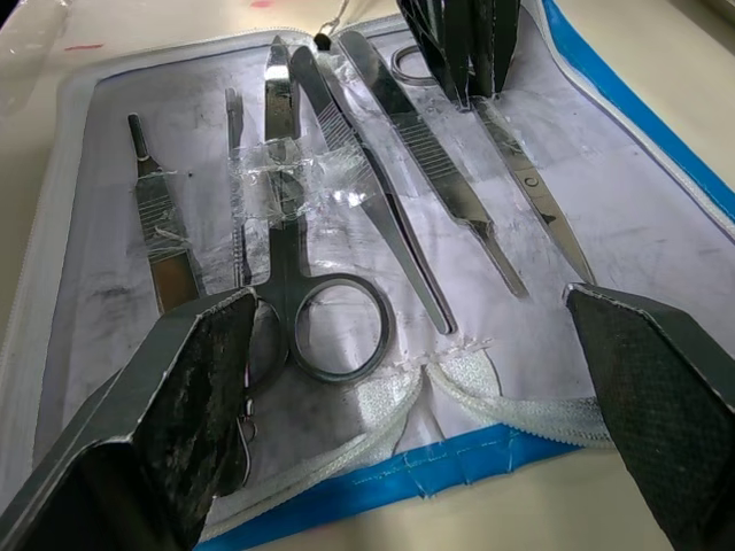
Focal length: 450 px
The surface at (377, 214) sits 115 millimeters from the camera.
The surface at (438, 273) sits 104 millimeters from the camera.
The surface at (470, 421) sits 85 millimeters from the camera.
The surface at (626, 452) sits 76 millimeters from the camera.
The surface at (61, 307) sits 109 millimeters from the camera.
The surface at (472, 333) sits 95 millimeters from the camera.
